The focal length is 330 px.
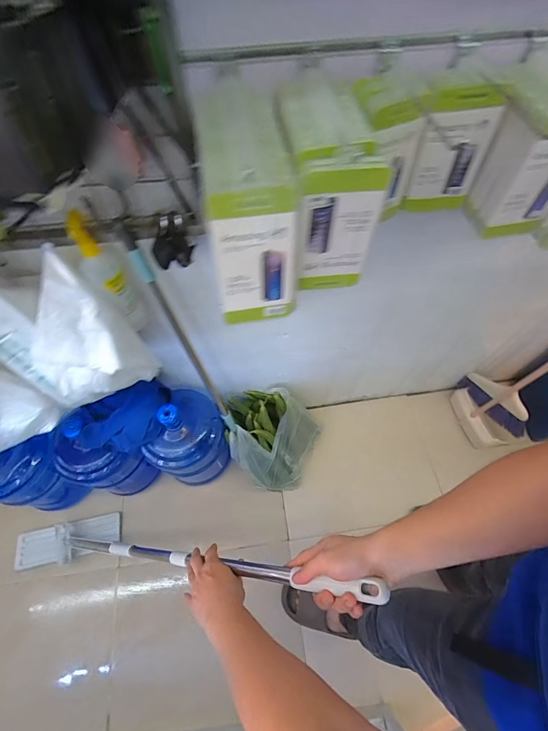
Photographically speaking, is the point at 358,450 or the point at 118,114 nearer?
the point at 118,114

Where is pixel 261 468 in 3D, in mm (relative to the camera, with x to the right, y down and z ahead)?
(-40, 348, 1130)

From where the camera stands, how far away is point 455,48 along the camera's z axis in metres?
0.404

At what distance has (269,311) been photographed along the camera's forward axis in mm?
433

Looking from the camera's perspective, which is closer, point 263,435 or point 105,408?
point 105,408

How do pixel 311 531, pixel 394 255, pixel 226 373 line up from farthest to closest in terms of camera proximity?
1. pixel 311 531
2. pixel 226 373
3. pixel 394 255

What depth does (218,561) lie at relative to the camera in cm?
56.0

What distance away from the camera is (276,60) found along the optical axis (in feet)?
1.323

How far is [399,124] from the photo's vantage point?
1.280 ft

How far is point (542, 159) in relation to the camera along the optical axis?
0.398 metres

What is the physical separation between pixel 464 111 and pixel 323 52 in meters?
0.184

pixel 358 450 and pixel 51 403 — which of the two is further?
pixel 358 450

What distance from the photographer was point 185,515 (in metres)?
1.255

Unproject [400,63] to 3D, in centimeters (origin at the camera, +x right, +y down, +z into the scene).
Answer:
(15.3, -36.4, 40.4)

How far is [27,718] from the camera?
95.9cm

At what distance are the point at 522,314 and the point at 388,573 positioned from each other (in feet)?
3.025

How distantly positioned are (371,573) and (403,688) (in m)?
0.982

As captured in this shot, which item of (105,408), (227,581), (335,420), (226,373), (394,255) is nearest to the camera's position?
(227,581)

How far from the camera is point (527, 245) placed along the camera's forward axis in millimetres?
720

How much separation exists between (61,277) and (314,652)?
4.185ft

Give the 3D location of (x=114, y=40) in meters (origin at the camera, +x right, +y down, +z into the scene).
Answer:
(-0.156, -0.318, 0.327)

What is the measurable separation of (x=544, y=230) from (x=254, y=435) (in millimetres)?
900

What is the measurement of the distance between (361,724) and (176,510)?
1.100 metres
